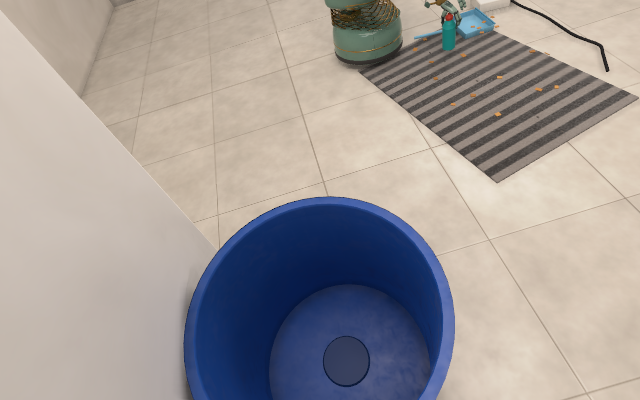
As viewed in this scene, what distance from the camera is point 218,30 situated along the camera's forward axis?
272.2 centimetres

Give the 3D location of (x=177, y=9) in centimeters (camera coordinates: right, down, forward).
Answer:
(-129.0, -172.4, 315.7)

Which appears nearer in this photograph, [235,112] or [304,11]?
[235,112]

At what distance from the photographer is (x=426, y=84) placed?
1807 millimetres

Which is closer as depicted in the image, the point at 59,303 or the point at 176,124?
the point at 59,303

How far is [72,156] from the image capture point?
22.12 inches

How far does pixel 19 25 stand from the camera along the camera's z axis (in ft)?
7.055

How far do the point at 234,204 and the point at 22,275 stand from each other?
46.74 inches

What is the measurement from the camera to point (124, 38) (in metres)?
3.011

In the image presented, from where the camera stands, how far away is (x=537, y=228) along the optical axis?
123.3 cm

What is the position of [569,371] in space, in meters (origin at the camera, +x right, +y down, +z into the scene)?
(0.692, 0.476, 0.968)

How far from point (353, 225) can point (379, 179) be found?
2.122 feet

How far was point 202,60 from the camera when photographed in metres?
2.484

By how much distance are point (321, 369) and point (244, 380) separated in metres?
0.282

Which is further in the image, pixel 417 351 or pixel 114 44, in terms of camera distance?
pixel 114 44

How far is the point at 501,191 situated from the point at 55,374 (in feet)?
4.605

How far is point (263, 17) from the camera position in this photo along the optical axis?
269.4 cm

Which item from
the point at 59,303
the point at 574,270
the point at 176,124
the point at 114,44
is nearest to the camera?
the point at 59,303

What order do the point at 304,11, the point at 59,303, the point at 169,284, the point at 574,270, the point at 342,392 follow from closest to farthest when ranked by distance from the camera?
the point at 59,303 → the point at 169,284 → the point at 342,392 → the point at 574,270 → the point at 304,11

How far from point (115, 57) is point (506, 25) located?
2843mm

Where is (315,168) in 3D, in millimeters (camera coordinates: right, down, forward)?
(-21, -147, 1628)

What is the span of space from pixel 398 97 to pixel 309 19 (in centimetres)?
116.8

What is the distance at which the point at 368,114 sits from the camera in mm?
1776
